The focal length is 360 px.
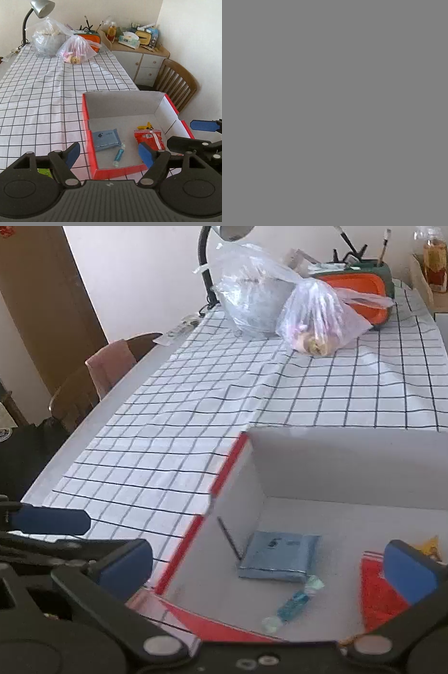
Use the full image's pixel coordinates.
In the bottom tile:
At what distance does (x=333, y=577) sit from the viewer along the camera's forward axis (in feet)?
1.106

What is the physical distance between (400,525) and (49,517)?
0.342 meters

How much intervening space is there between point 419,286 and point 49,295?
8.105 ft

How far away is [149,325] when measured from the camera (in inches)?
54.74

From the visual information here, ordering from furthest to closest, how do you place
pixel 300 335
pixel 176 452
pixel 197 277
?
pixel 197 277 > pixel 300 335 > pixel 176 452

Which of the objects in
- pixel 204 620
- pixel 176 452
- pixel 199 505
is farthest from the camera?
pixel 176 452

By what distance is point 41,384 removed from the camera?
7.439 feet

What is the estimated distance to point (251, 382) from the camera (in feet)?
2.257

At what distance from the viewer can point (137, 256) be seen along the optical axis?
47.36 inches

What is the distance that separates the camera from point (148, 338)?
1.100m

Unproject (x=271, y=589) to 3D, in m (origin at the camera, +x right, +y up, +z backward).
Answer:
(0.047, -0.145, -0.349)

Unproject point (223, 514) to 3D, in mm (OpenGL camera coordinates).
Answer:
(-1, -63, -352)

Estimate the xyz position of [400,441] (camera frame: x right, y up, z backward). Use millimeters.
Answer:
(170, 9, -318)

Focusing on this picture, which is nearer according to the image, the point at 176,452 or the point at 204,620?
the point at 204,620

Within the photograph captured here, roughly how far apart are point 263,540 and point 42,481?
1.675 feet

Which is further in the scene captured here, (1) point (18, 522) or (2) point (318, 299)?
(2) point (318, 299)

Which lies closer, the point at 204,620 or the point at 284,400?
the point at 204,620

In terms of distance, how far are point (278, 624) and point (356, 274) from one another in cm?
67.0

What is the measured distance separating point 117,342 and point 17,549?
3.525 ft

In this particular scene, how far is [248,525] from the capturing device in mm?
403

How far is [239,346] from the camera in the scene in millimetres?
864

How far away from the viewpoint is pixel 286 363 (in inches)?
27.94

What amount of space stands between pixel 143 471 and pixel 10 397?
1.867 meters
